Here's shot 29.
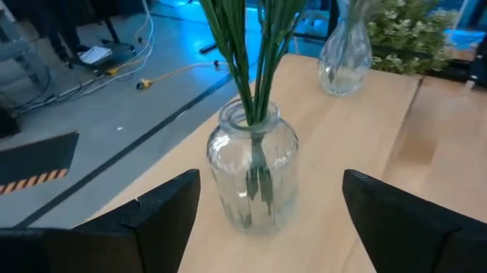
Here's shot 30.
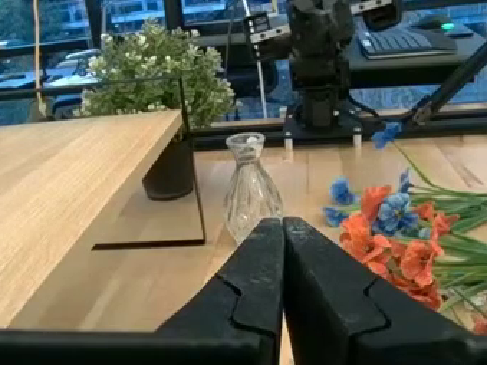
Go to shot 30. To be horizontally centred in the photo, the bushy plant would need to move right.
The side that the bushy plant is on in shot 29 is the right.
